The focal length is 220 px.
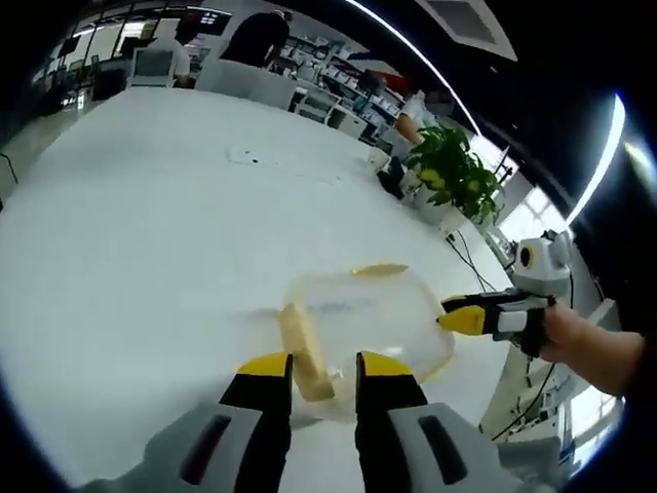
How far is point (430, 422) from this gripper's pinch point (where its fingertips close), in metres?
0.086

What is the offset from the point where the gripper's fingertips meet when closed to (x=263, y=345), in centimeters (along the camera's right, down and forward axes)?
(-5.1, 2.8, 4.7)

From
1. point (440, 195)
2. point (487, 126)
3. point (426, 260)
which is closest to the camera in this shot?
point (426, 260)

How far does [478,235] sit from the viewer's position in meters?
1.370

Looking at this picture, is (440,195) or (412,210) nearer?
(440,195)

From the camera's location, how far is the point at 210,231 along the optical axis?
8.62 inches

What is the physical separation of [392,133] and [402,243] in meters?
1.282

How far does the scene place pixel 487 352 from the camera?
362 millimetres

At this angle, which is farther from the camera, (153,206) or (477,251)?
(477,251)

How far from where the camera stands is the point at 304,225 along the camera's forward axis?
312 millimetres

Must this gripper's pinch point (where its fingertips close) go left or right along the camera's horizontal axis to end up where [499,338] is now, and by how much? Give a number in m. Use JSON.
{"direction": "right", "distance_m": 0.175}

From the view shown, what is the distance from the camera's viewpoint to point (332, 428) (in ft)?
0.477

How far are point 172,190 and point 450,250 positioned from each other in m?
0.736

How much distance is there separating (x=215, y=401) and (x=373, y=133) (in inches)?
221.94

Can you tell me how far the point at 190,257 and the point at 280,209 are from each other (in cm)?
15.7

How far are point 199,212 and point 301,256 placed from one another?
139mm

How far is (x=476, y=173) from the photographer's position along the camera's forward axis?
1.657ft

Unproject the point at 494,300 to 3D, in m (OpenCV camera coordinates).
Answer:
(0.206, 0.056, 0.201)

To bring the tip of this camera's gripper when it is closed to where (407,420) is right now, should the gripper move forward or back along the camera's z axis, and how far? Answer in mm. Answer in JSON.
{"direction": "back", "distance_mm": 76}

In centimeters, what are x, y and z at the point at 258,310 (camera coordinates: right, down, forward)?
(-6.3, 5.2, 19.2)

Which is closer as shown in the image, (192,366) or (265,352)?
(192,366)

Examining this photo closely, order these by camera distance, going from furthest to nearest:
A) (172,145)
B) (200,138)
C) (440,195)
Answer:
(440,195) > (200,138) > (172,145)

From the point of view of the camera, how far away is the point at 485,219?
0.562 meters

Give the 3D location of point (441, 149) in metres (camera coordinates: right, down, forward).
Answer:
(0.355, -0.320, 0.535)

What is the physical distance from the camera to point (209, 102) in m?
0.502

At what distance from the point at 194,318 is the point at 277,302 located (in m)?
0.084

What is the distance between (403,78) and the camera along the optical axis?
409.0 centimetres
